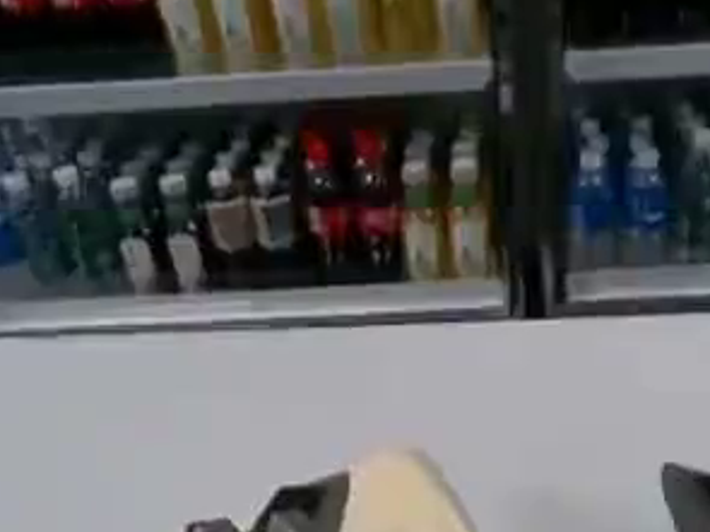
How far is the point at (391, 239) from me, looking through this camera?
120.6cm
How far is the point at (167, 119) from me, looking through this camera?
140.9cm
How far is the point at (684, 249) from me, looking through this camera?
112.6cm
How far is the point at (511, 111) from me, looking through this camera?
100.4cm
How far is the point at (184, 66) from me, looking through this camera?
115.1cm
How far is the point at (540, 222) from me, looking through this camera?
108.8cm
